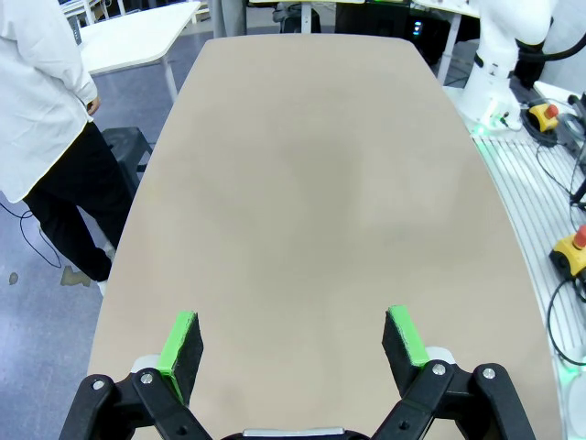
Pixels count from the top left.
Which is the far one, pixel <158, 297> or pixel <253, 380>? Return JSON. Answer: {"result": "pixel <158, 297>"}
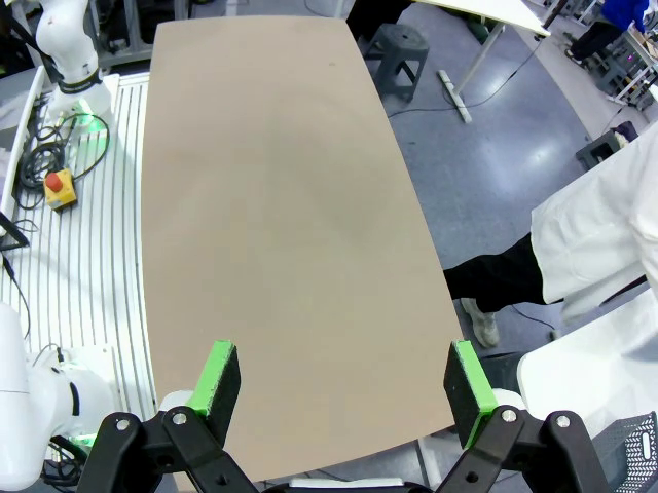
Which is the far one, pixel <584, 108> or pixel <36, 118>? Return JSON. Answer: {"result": "pixel <584, 108>"}
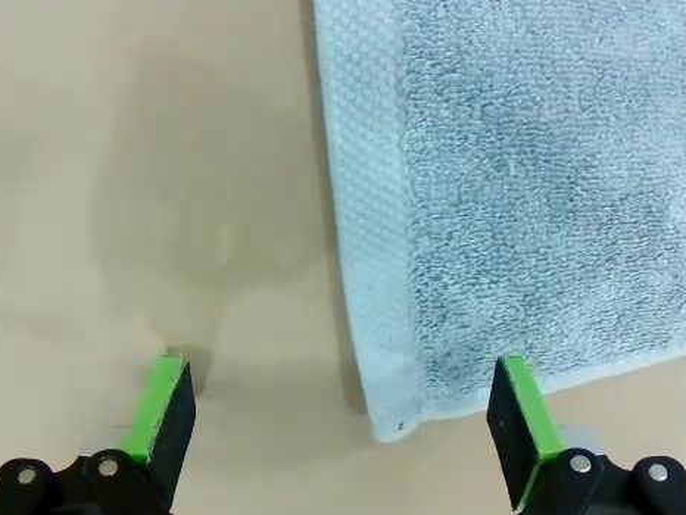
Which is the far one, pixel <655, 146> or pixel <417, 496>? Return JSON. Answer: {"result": "pixel <417, 496>"}
